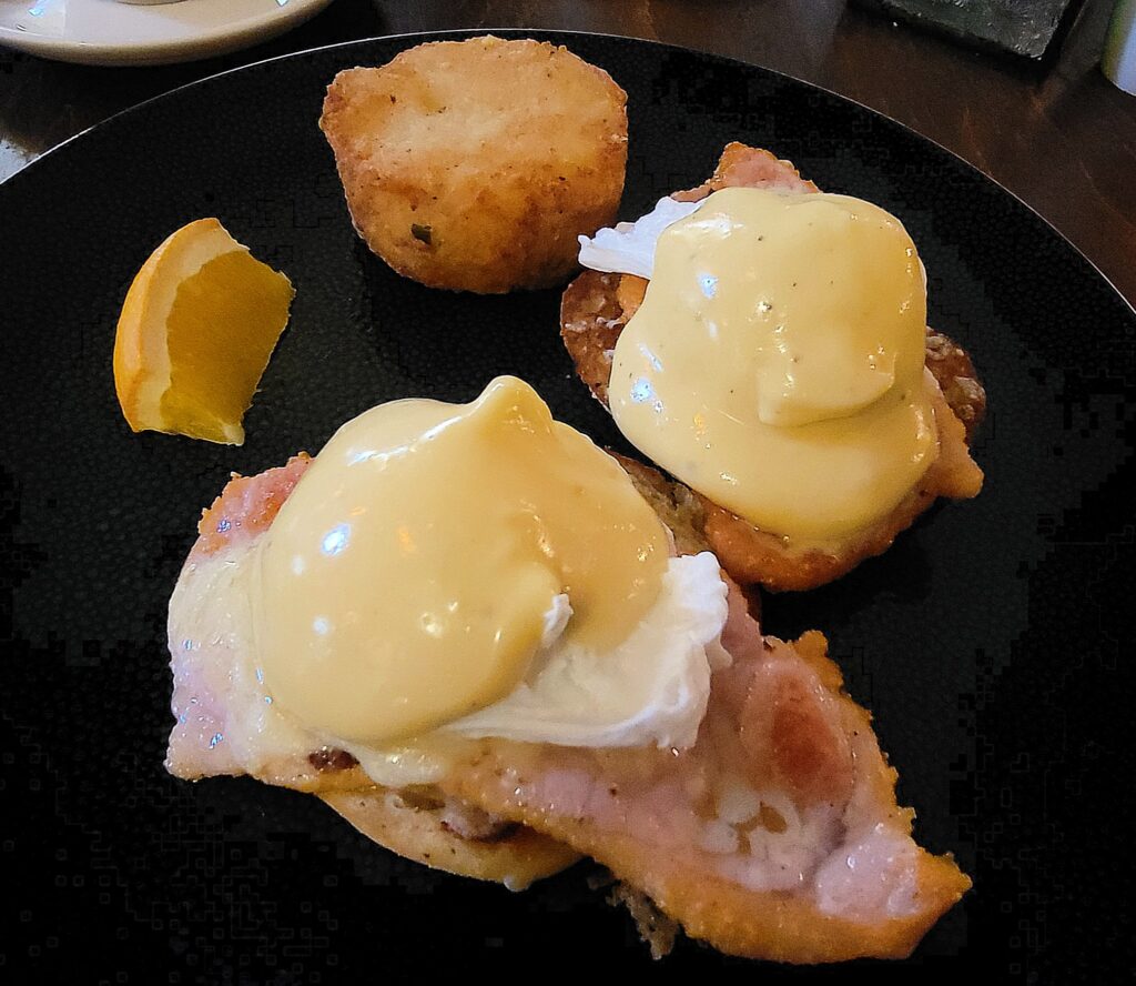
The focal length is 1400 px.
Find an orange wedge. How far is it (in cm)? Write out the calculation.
Pixel: (196, 333)
Edges: (170, 431), (226, 231)
Size in the image = √((226 − 170)² + (431 − 231)²) = 208 px
True size ≈ 4.9 cm
Depth = focal length × true size ÷ size in the image = 1400 × 4.9 ÷ 208 = 33.0 cm
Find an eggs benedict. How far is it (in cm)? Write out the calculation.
Pixel: (536, 685)
Edges: (201, 520), (962, 889)
Size in the image = √((962 − 201)² + (889 − 520)²) = 846 px
True size ≈ 15.4 cm
Depth = focal length × true size ÷ size in the image = 1400 × 15.4 ÷ 846 = 25.5 cm
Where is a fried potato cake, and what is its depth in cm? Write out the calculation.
Pixel: (478, 159)
Edges: (335, 154), (624, 167)
Size in the image = √((624 − 335)² + (167 − 154)²) = 289 px
True size ≈ 7.2 cm
Depth = focal length × true size ÷ size in the image = 1400 × 7.2 ÷ 289 = 34.9 cm
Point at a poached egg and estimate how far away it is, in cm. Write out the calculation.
Pixel: (456, 596)
Edges: (170, 614), (723, 587)
Size in the image = √((723 − 170)² + (614 − 587)²) = 554 px
True size ≈ 9.8 cm
Depth = focal length × true size ÷ size in the image = 1400 × 9.8 ÷ 554 = 24.8 cm
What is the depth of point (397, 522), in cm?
24.2
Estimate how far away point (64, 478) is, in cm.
31.6
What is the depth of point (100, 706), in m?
0.283
